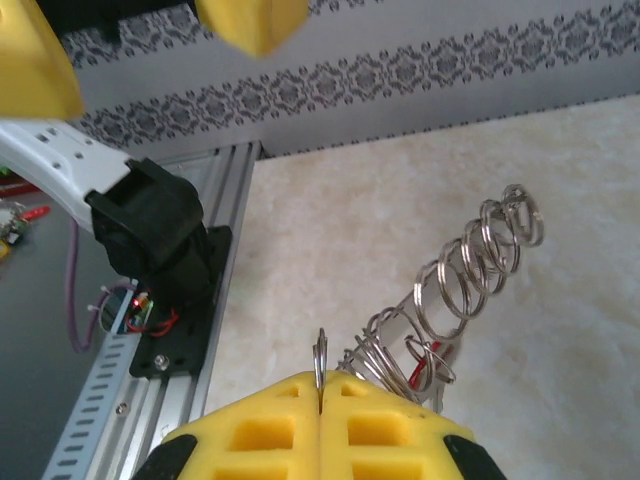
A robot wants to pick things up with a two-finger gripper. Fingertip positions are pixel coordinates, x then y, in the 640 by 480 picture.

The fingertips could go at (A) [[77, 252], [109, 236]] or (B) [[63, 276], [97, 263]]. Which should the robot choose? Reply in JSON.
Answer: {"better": "B", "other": "off_balance"}

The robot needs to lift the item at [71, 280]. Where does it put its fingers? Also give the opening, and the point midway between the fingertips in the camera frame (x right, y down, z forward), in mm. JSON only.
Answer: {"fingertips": [[61, 287], [96, 274]], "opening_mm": 44, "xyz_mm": [-297, 45, 481]}

